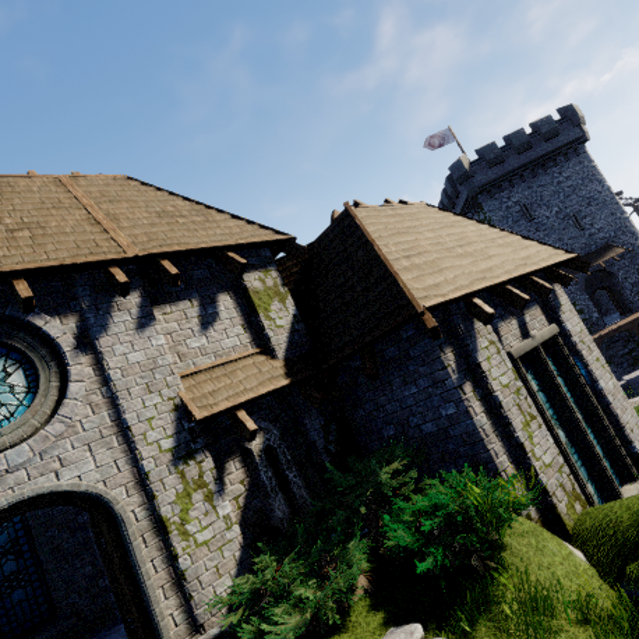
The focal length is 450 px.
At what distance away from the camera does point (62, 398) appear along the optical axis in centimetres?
711

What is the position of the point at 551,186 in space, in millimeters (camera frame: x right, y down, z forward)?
(18952, -10884, 34422)

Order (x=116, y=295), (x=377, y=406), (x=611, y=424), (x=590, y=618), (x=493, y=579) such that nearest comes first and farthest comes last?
(x=590, y=618) < (x=493, y=579) < (x=116, y=295) < (x=377, y=406) < (x=611, y=424)

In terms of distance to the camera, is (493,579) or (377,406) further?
(377,406)

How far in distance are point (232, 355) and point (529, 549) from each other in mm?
5880

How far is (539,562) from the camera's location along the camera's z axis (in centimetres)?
598

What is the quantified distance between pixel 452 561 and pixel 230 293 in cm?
620

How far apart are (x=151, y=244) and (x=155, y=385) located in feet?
8.61

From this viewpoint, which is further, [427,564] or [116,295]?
[116,295]

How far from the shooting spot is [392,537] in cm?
602

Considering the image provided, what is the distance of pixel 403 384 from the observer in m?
8.14

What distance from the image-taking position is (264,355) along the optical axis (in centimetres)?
909

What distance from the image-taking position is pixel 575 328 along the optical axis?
399 inches

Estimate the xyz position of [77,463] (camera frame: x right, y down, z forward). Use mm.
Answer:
(-3379, 2021, 6722)

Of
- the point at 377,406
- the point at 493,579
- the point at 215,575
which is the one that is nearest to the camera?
the point at 493,579

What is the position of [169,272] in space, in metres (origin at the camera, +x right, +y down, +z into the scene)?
(-2.58, -0.83, 8.02)

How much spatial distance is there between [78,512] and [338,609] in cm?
809

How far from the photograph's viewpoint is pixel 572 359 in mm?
9871

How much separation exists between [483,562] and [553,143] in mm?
37580

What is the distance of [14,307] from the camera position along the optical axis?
708 cm

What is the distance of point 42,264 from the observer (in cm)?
710

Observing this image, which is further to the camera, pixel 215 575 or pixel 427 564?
pixel 215 575

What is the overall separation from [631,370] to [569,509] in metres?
30.3
